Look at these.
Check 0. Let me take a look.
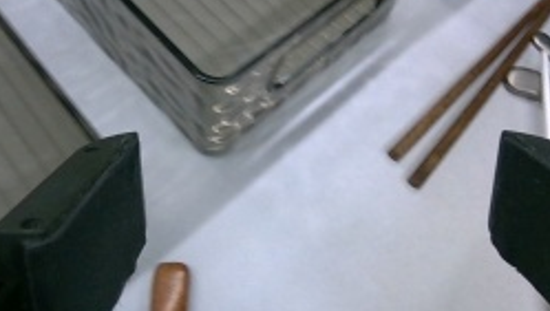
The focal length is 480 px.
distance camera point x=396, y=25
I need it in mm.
The camera is 291mm from point x=396, y=25.

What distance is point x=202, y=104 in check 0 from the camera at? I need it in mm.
Its depth is about 193mm.

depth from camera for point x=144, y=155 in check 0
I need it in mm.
Roughly 239mm from the viewpoint.

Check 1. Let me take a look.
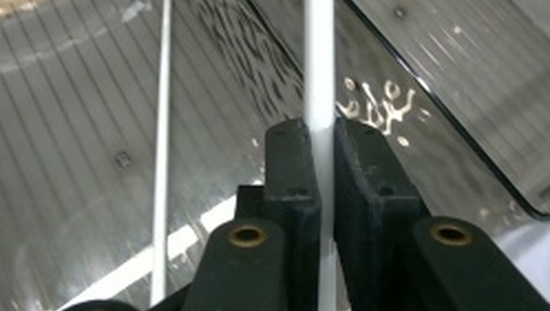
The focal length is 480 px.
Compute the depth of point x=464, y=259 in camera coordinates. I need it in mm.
65mm.

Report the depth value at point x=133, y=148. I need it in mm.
Depth: 248mm.

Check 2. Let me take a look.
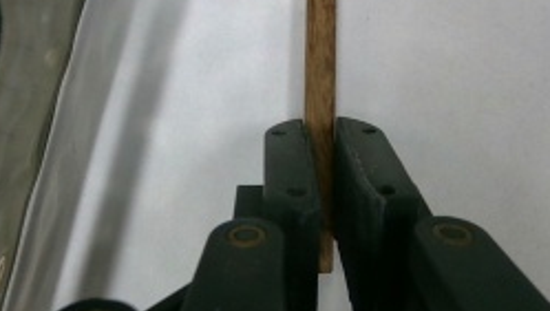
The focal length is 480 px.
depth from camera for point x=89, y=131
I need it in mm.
Maybe 112mm.

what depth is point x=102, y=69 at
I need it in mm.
The depth is 111mm.

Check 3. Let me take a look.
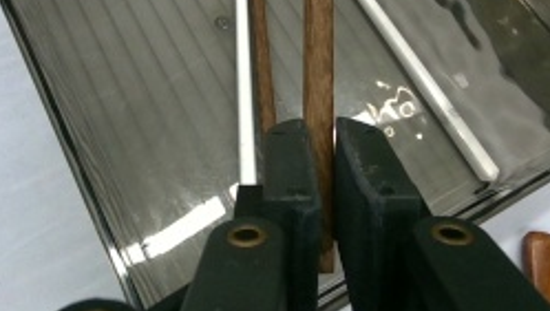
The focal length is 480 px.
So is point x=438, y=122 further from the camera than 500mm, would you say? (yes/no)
No

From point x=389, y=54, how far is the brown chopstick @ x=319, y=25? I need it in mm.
About 151mm, straight-line.

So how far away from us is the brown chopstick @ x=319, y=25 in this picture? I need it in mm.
It's roughly 91mm from the lens.

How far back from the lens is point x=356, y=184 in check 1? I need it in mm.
Its depth is about 77mm.

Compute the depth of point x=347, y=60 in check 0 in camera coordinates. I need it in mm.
Approximately 276mm.

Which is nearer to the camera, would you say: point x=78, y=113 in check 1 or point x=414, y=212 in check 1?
Point x=414, y=212 in check 1 is closest.

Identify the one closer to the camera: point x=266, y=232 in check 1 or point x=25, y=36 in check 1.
Point x=266, y=232 in check 1 is in front.

